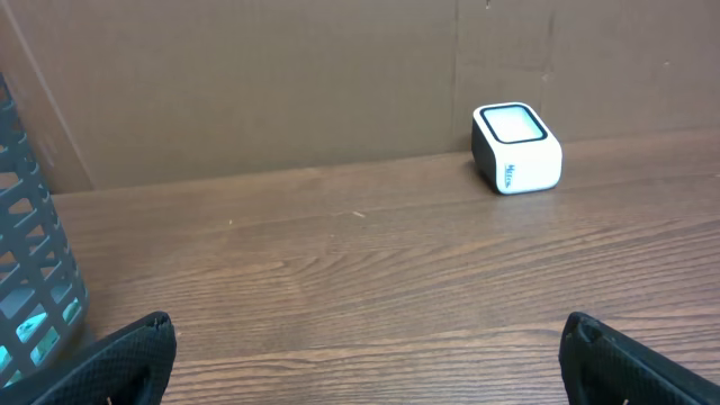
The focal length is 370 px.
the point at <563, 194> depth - 47.9 cm
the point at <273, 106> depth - 60.2 cm
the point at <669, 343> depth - 27.5 cm
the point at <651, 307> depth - 30.6 cm
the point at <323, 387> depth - 27.1 cm
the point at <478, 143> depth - 52.0 cm
